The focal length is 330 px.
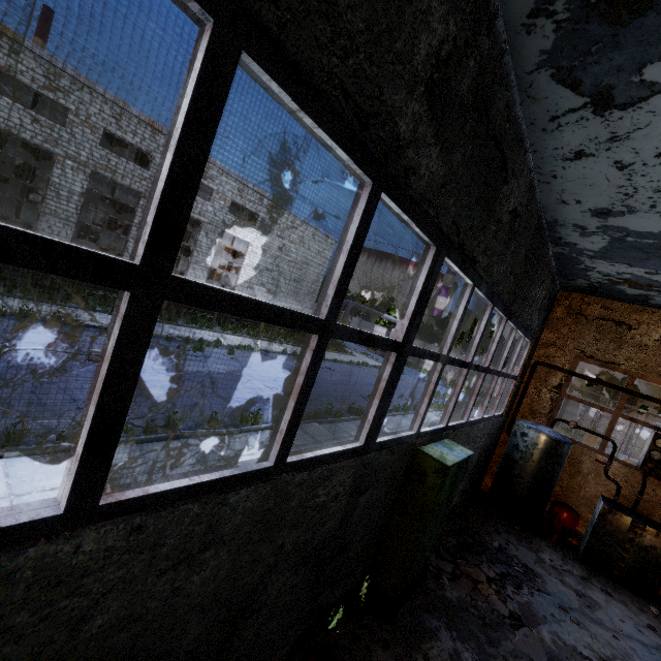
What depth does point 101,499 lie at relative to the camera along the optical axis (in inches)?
65.6

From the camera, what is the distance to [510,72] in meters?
3.36

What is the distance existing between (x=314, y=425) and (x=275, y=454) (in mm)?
9094

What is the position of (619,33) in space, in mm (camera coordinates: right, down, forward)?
(2373, -2441, 2717)

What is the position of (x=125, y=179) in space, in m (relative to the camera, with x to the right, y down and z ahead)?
(-12.94, -9.55, 20.86)

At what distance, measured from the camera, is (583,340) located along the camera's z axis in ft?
32.5

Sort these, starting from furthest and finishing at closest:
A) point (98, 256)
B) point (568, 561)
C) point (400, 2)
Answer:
point (568, 561)
point (400, 2)
point (98, 256)

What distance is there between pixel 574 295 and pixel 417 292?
946 centimetres

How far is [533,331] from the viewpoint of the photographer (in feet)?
30.0

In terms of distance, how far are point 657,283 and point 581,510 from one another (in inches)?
254

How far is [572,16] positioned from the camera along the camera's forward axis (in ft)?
8.89

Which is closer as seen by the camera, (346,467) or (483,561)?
(346,467)

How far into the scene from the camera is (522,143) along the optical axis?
13.7ft

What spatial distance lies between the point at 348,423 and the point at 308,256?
80.2 ft

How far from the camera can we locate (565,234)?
660cm

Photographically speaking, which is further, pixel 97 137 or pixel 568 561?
pixel 97 137

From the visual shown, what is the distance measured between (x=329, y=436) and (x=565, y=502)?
23.4 feet

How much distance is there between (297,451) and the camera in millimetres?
2902

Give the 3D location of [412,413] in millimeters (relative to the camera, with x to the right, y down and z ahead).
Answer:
(4550, 4607, 18312)

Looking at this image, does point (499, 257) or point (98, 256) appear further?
point (499, 257)

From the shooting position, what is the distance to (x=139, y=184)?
847 inches

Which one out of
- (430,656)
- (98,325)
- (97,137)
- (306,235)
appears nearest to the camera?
(430,656)

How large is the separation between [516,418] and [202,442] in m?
9.44
